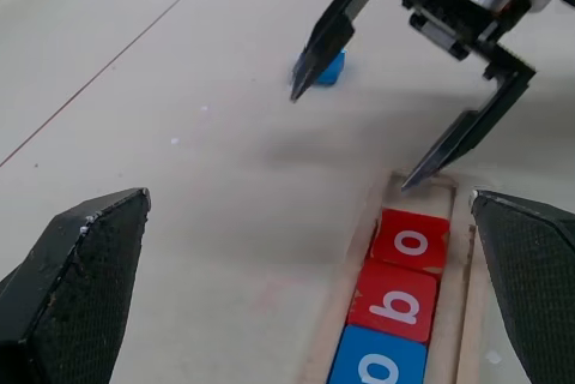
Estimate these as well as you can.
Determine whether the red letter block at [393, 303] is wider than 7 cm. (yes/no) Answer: no
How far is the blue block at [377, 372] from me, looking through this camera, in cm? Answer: I'd estimate 17.2 cm.
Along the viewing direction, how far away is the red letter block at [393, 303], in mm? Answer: Around 192 mm.
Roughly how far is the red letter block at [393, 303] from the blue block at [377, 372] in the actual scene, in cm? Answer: I get 3.1 cm.
